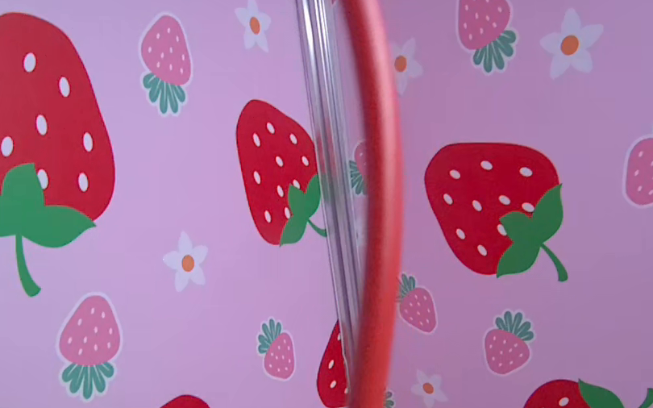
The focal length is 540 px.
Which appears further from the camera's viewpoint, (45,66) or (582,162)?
(582,162)

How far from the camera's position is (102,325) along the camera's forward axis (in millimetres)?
540

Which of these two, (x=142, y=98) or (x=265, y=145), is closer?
(x=142, y=98)

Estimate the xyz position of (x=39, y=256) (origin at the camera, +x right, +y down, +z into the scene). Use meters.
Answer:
(-0.261, 0.049, 0.497)

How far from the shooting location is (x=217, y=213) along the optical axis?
26.30 inches

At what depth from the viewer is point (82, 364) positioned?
51.8 cm

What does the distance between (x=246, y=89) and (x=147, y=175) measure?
184 millimetres

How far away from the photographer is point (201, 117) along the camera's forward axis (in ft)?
2.15

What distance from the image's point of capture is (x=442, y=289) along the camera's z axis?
2.542 ft

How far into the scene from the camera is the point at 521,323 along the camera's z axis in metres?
0.71

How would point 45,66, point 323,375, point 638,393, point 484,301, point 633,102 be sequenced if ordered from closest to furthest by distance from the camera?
point 45,66, point 633,102, point 638,393, point 484,301, point 323,375

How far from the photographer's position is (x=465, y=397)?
2.574 feet

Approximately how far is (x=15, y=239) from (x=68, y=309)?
7.5 centimetres

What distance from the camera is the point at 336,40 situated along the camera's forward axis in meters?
0.81

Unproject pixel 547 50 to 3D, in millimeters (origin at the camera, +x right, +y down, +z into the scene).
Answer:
(247, -152, 643)

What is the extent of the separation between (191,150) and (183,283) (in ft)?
0.47

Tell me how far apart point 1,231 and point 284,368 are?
405 mm

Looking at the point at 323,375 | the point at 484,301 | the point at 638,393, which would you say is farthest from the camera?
the point at 323,375

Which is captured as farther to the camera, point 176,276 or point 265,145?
point 265,145

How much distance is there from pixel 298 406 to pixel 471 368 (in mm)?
264

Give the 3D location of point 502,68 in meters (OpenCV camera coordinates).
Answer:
(0.207, -0.140, 0.675)

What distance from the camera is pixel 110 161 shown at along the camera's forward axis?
562 mm

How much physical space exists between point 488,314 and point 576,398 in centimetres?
15.7
